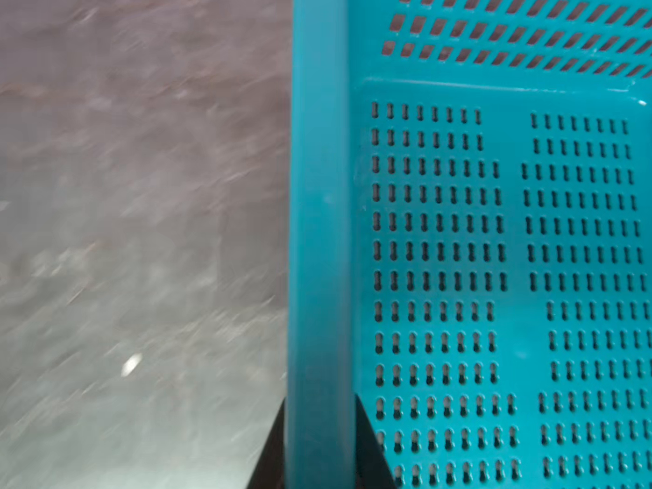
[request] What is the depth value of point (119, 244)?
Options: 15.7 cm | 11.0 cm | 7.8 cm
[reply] 15.7 cm
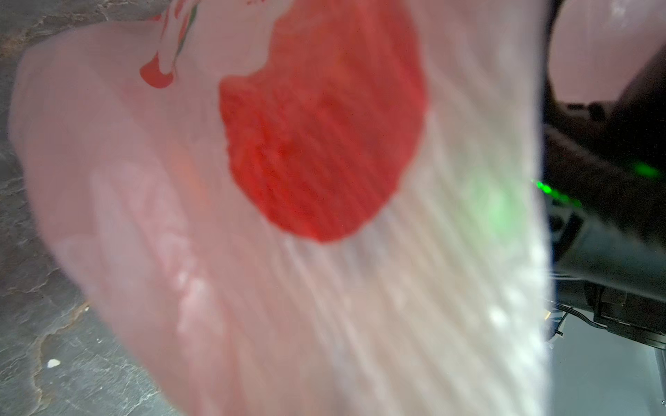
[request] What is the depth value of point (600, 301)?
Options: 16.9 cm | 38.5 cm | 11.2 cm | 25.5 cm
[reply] 25.5 cm
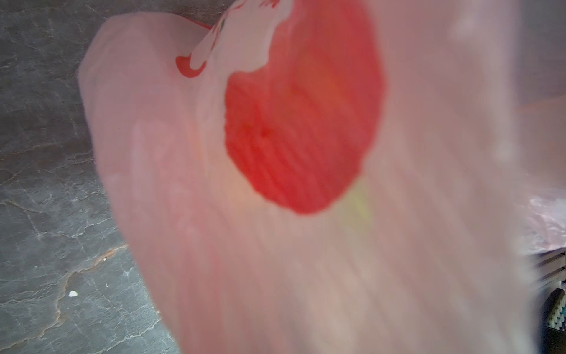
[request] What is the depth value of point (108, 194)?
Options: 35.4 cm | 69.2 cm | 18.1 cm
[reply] 18.1 cm
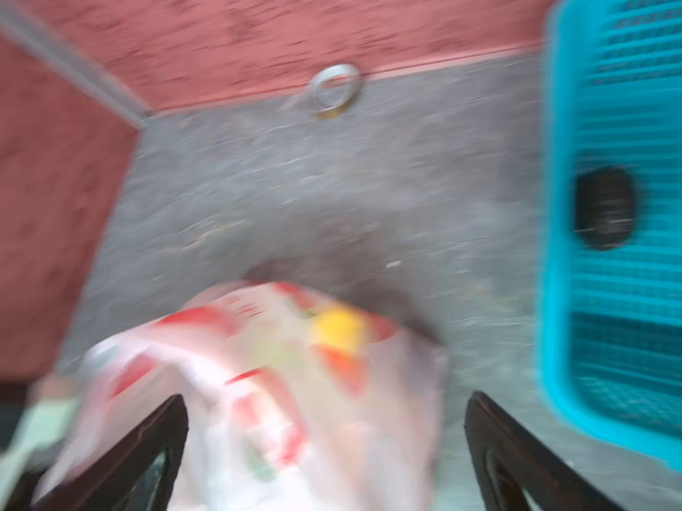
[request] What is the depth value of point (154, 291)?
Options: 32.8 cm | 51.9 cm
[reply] 51.9 cm
